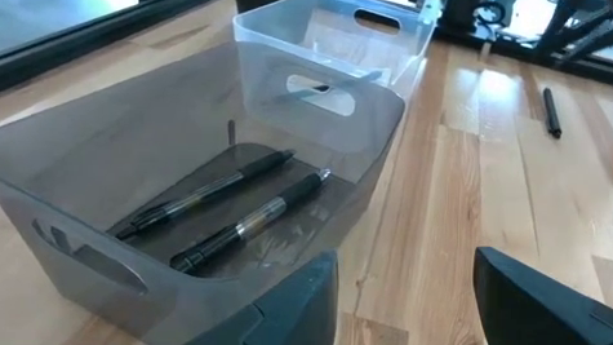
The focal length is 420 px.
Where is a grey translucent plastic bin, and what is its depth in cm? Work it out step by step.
Location: (84, 163)
Opposite edges: (42, 267), (341, 72)
Apparent size = sqrt((341 - 42)^2 + (267 - 72)^2) = 357 px
Physical size ≈ 20.8 cm
Depth = focal length * physical size / apparent size = 420 * 20.8 / 357 = 24.5 cm
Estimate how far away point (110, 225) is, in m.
0.25
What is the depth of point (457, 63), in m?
0.60
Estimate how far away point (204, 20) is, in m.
0.55
